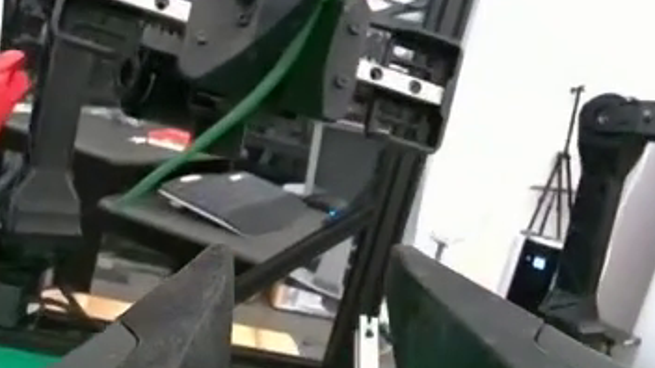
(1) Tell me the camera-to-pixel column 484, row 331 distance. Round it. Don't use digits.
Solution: eight centimetres
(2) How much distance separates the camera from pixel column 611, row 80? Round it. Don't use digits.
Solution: three hundred twenty-six centimetres
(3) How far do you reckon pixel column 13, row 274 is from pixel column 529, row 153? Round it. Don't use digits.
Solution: three hundred twenty-two centimetres
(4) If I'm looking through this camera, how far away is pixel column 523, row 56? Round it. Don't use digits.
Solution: three hundred thirty centimetres
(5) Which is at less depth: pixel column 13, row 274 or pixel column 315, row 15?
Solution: pixel column 315, row 15
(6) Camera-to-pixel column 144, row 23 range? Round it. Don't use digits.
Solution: twenty-five centimetres
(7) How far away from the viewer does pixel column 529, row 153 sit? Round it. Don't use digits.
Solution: three hundred forty-five centimetres
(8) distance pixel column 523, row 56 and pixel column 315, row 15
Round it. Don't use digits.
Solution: three hundred thirty-three centimetres
